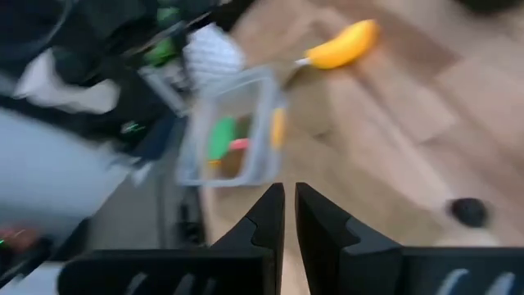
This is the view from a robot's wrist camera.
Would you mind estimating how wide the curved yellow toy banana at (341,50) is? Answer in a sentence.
The width of the curved yellow toy banana at (341,50) is 3.6 cm.
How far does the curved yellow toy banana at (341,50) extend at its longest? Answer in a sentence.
The overall length of the curved yellow toy banana at (341,50) works out to 9.4 cm.
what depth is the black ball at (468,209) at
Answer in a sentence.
The distance from the camera to the black ball at (468,209) is 20.0 cm.
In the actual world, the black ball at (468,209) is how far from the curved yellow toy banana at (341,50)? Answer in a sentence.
distance from the black ball at (468,209) to the curved yellow toy banana at (341,50) is roughly 22.6 cm
